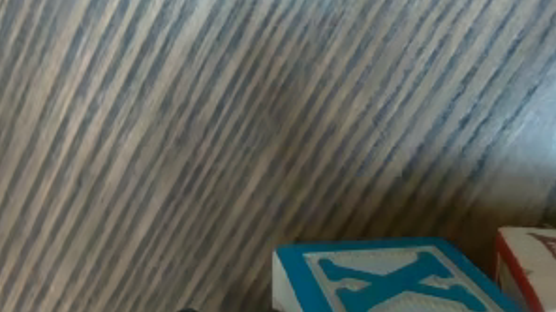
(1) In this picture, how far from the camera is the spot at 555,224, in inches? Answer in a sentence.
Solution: Measured from the camera, the spot at 555,224 is 4 inches away.
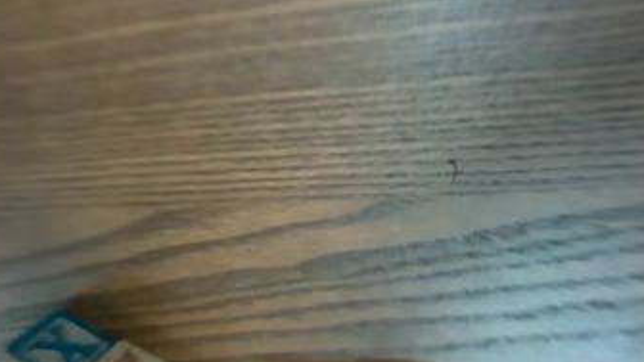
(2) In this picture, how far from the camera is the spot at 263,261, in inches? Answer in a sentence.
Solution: Measured from the camera, the spot at 263,261 is 8 inches away.
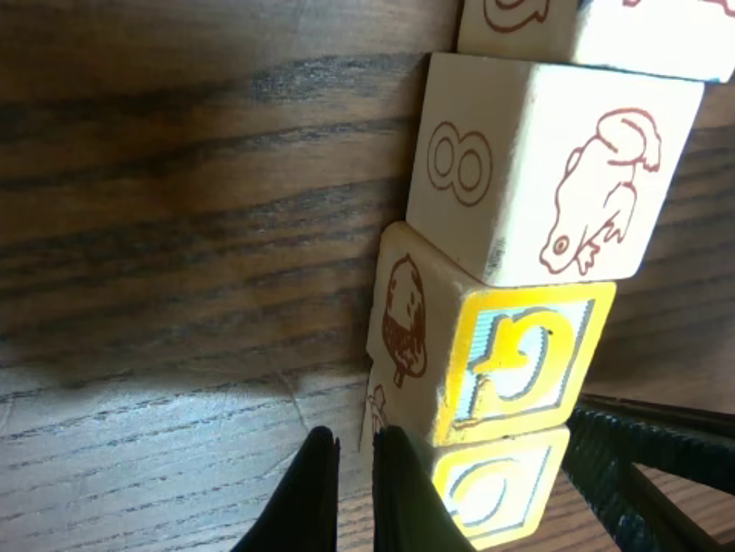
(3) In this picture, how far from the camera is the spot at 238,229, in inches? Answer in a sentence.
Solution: Measured from the camera, the spot at 238,229 is 3 inches away.
